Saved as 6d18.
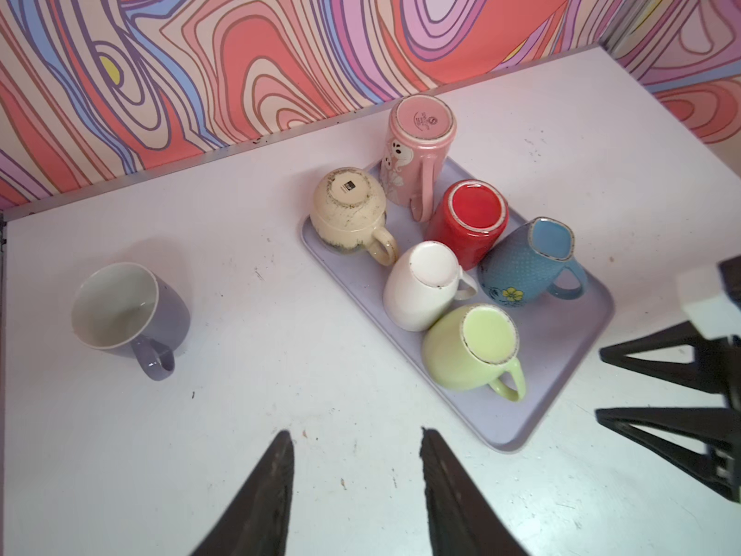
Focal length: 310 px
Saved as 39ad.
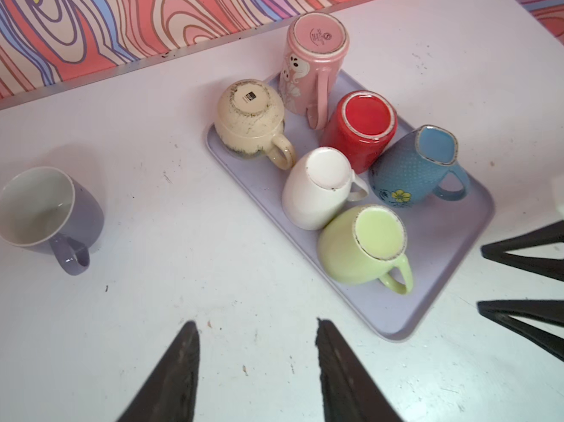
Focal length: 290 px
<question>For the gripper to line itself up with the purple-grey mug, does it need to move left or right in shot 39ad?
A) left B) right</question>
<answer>A</answer>
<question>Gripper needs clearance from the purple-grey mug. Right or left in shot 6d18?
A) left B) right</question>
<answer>B</answer>
